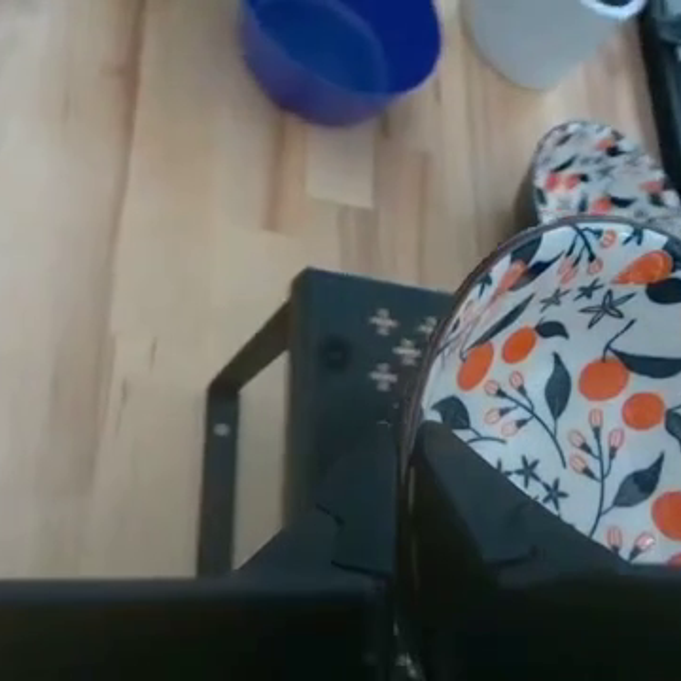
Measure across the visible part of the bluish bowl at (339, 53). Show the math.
Real span: about 10.6 cm
Edge pixels: (246, 63), (434, 63)
Span in the image = 434 - 246 = 188 px
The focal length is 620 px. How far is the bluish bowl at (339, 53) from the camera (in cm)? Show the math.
Depth = focal length * real span / span in the image = 620 * 10.6 / 188 = 35.0 cm
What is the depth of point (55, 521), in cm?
24.8
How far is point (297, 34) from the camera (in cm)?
36.9
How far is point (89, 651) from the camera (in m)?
0.036
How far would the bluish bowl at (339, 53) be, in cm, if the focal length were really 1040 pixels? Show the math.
Depth = focal length * real span / span in the image = 1040 * 10.6 / 188 = 58.6 cm
